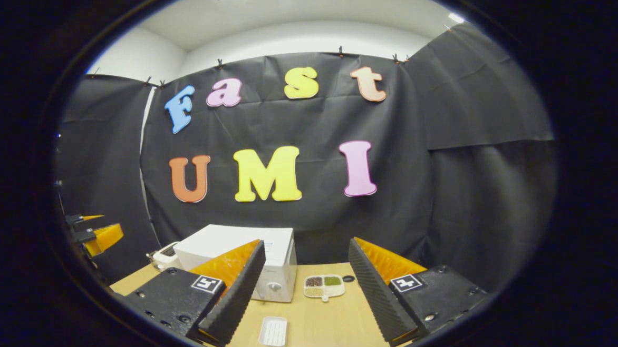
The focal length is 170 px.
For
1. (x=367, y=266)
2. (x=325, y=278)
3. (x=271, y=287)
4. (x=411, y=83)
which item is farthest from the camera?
(x=411, y=83)

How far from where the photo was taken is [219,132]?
81.9 centimetres

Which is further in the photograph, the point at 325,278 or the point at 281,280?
the point at 325,278

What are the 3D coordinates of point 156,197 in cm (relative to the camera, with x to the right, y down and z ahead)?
(-107.1, 18.6, 81.7)

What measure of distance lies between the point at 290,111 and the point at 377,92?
51.4cm

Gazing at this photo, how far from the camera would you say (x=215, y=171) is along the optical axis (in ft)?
2.694

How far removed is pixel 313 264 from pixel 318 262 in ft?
0.097

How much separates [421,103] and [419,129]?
19.9 centimetres

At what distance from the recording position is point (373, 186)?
2.649ft

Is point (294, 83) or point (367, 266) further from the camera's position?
point (294, 83)

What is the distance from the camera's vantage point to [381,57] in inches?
31.71

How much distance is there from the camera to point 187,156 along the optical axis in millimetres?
818

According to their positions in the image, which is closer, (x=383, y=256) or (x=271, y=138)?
(x=383, y=256)

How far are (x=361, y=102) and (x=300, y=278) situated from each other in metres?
1.024

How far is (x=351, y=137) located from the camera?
83.1cm

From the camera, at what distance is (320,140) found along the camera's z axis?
84.3 cm

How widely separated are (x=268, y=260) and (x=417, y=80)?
125.8 cm

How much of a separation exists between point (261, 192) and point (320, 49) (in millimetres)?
1106

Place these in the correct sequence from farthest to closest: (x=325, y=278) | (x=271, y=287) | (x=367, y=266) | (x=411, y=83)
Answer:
(x=411, y=83) → (x=325, y=278) → (x=271, y=287) → (x=367, y=266)

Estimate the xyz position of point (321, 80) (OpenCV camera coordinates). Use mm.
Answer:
(80, -599, 828)

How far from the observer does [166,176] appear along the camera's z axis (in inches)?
32.19

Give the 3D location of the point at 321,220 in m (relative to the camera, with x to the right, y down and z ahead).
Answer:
(0.065, 0.273, 0.829)

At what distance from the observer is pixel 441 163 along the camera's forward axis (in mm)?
663
